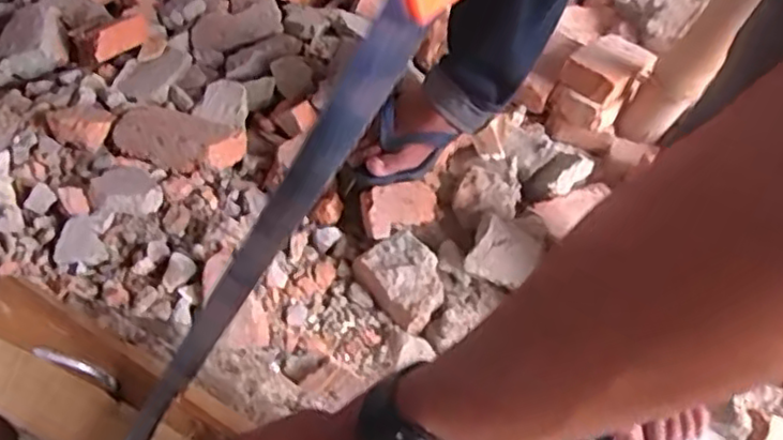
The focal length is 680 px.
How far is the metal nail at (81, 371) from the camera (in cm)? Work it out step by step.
Edge pixels: (34, 347), (118, 390)
True size ≈ 4.6 cm
Size in pixels = sqrt((118 - 34)^2 + (390 - 347)^2) = 94 px
Depth = focal length * true size / size in pixels = 680 * 4.6 / 94 = 33.3 cm
